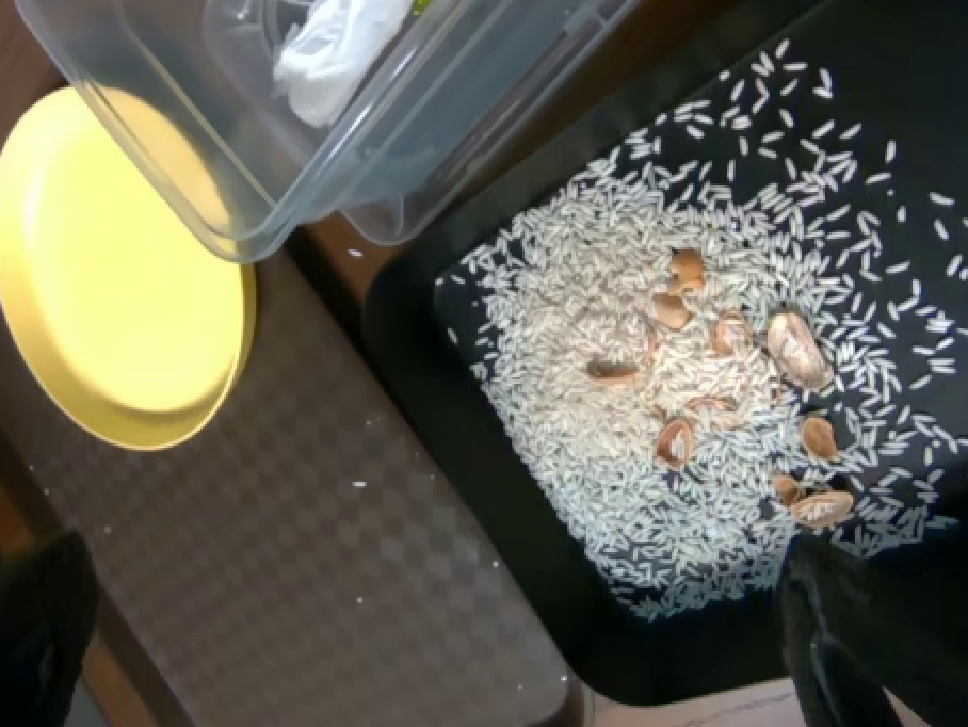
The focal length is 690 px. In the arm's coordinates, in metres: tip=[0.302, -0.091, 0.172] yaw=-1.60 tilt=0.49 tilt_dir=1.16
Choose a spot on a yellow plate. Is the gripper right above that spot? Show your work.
Yellow plate: at (126, 308)
Where the gripper would land: (647, 327)
Error right in the image ≈ -0.271 m
Error up in the image ≈ -0.020 m, after correcting for the viewing angle (in raw pixels, the point is above the landing spot)
Image right, in the arm's axes = (cos(yaw), sin(yaw)) = (cos(-1.60), sin(-1.60)) = (-0.029, -1.000)
Image up, in the arm's axes = (-sin(yaw), cos(yaw)) = (1.000, -0.029)
Move = error right · image right + error up · image up = -0.271 · (-0.029, -1.000) + (-0.020) · (1.000, -0.029) = (-0.012, 0.272) m
Goal = tip + move = (0.302, -0.091) + (-0.012, 0.272) = (0.290, 0.181) m
Distance to move = √((-0.012)² + 0.272²) = 0.272 m
Lined up (within 0.02 m)? 0.272 ≥ 0.02, so no
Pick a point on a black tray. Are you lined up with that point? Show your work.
Black tray: at (890, 30)
Where the gripper would land: (647, 327)
Error right in the image ≈ 0.061 m
Error up in the image ≈ 0.096 m
Image right, in the arm's axes = (cos(yaw), sin(yaw)) = (cos(-1.60), sin(-1.60)) = (-0.029, -1.000)
Image up, in the arm's axes = (-sin(yaw), cos(yaw)) = (1.000, -0.029)
Move = error right · image right + error up · image up = 0.061 · (-0.029, -1.000) + 0.096 · (1.000, -0.029) = (0.094, -0.064) m
Goal = tip + move = (0.302, -0.091) + (0.094, -0.064) = (0.396, -0.155) m
Distance to move = √(0.094² + (-0.064)²) = 0.114 m
Lined up (within 0.02 m)? 0.114 ≥ 0.02, so no
